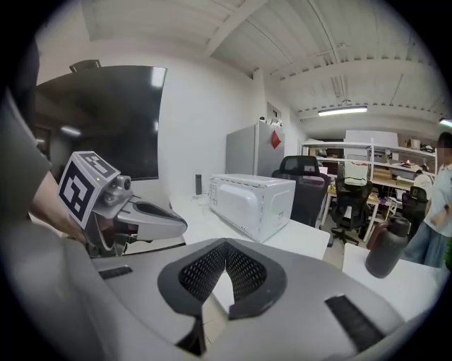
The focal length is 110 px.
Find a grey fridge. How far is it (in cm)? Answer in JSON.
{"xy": [251, 153], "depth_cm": 100.3}
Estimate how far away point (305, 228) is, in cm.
50.0
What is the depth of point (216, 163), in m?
1.331
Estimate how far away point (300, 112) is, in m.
2.635
